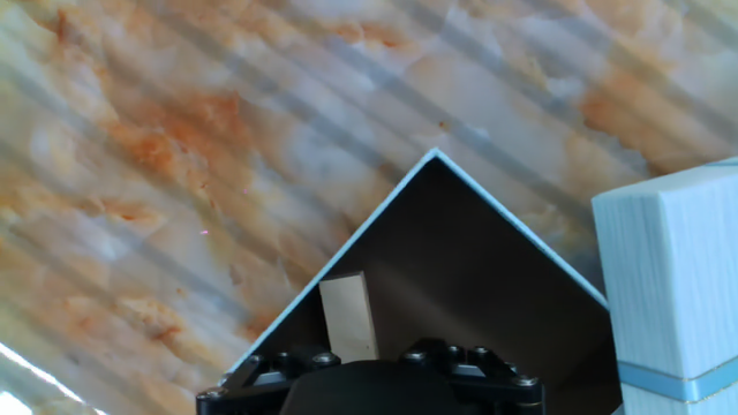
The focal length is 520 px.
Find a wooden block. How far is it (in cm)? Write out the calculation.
Location: (347, 309)
Edges: (327, 324), (370, 315)
Size in the image = sqrt((370 - 327)**2 + (324 - 315)**2) = 44 px
Physical size ~ 2.4 cm
Depth = focal length * physical size / size in the image = 520 * 2.4 / 44 = 28.4 cm
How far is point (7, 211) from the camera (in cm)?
31.0
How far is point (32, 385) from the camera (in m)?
0.320
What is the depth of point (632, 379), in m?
0.212
